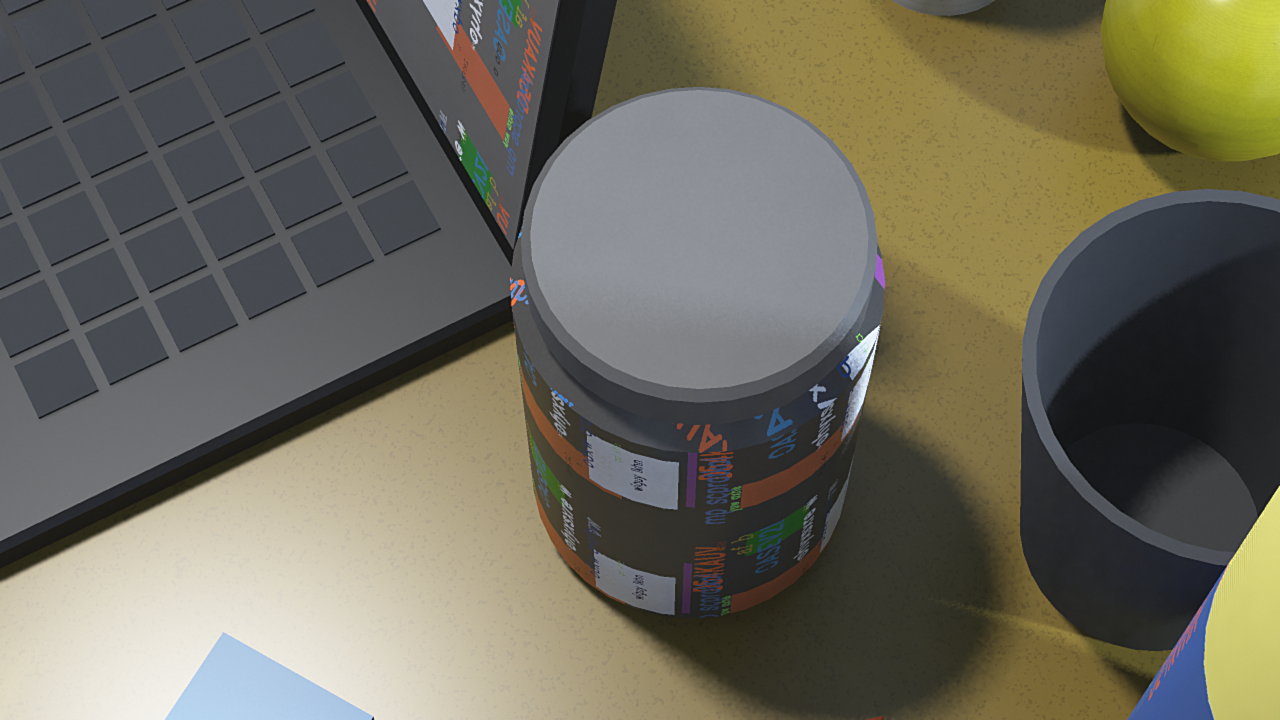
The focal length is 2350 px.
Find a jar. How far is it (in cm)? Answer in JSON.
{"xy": [695, 346], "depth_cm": 46.0}
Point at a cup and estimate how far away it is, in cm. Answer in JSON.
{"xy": [1151, 410], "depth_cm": 58.3}
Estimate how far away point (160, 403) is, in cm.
58.3
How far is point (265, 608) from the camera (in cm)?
57.3
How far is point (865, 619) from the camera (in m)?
0.571
